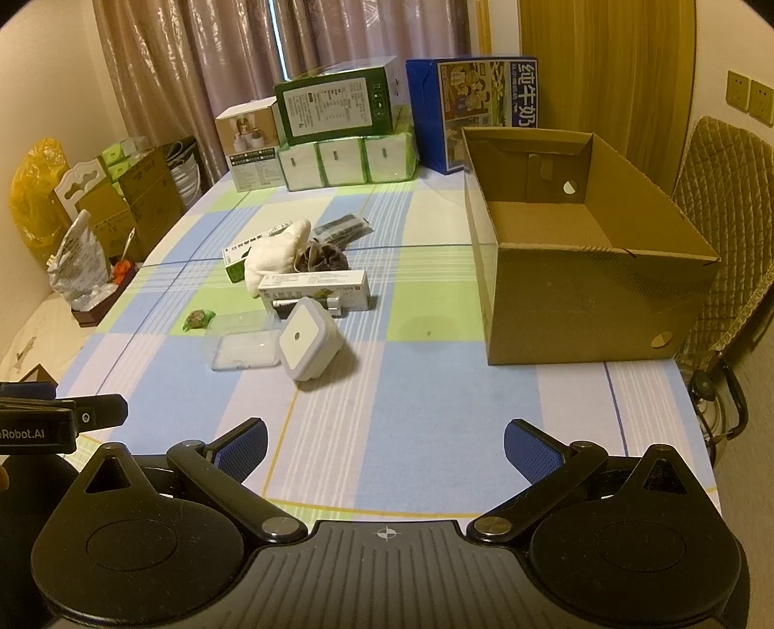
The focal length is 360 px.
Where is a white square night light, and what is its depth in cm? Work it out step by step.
Position in the image: (307, 339)
Edges: (285, 370), (329, 312)
Size in pixels = √((329 − 285)² + (370 − 312)²) = 73 px
Physical size ≈ 6.9 cm
Distance from the camera = focal length × physical size / size in pixels = 360 × 6.9 / 73 = 34.0 cm
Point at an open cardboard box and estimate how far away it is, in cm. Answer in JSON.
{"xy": [581, 271], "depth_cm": 24.0}
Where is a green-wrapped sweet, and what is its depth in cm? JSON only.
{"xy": [197, 320], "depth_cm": 41.3}
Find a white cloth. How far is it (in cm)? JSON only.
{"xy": [276, 264], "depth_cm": 42.8}
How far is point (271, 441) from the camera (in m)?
0.299
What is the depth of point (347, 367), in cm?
34.9
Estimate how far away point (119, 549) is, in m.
0.040
